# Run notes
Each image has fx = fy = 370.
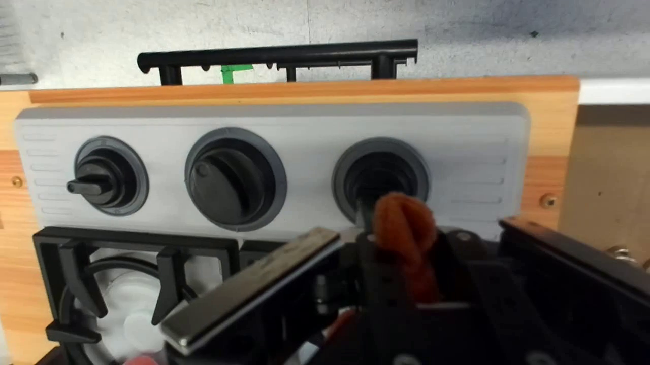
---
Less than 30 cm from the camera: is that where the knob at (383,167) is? Yes
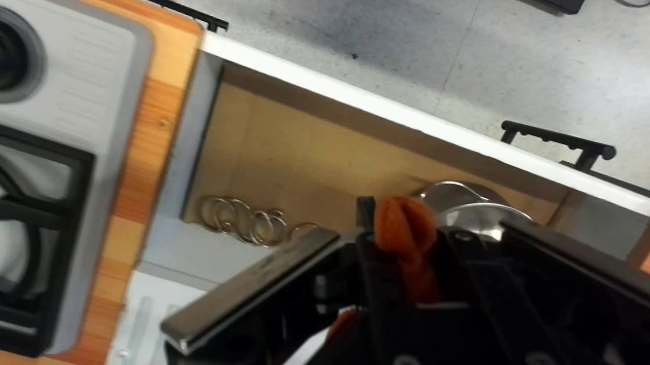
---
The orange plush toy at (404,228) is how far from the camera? 12.6 cm
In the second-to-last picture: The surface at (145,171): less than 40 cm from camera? Yes
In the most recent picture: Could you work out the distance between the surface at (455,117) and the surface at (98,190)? 73.9 cm
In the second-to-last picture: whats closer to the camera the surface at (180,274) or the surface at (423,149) The surface at (423,149)
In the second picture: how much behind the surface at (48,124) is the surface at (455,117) 61.0 cm
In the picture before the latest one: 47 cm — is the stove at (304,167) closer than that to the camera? Yes
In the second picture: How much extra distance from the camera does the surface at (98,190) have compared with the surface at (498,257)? 10.0 cm
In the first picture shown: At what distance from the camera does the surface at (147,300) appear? 23.7 cm
